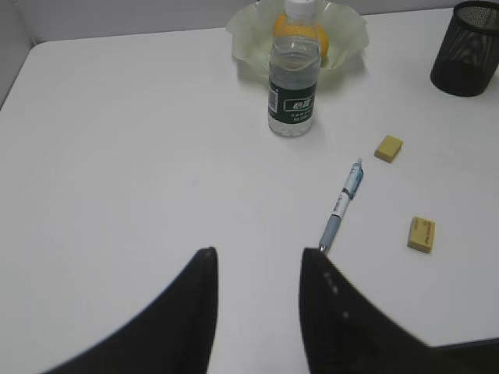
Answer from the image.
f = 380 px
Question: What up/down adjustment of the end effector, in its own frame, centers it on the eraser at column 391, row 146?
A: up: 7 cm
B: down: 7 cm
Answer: B

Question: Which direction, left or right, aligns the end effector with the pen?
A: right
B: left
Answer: A

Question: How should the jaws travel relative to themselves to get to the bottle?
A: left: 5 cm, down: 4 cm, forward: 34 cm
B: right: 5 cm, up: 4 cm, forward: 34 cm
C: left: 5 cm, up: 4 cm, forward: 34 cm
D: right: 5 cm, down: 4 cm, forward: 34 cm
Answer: B

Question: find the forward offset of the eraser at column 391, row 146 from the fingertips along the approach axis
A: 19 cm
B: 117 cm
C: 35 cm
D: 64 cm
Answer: C

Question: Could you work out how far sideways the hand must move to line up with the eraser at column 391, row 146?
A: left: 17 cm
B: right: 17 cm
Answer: B

